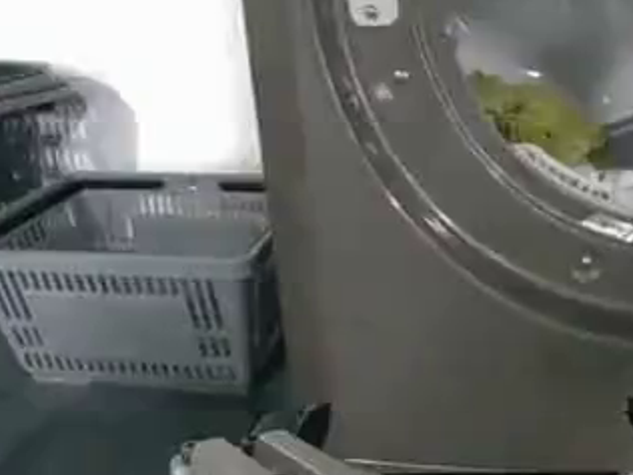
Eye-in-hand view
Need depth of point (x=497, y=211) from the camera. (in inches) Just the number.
1.9
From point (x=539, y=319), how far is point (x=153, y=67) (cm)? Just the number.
10.3
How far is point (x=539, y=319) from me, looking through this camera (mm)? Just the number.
51
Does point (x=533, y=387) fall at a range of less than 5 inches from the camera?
Yes.
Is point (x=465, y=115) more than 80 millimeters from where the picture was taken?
No.
